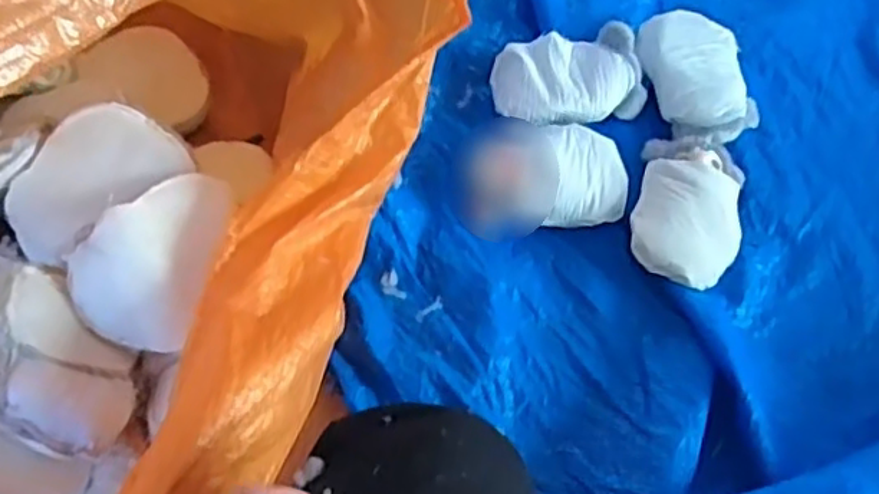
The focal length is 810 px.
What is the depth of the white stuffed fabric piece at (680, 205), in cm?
92.3
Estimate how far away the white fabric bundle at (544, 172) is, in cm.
93.0
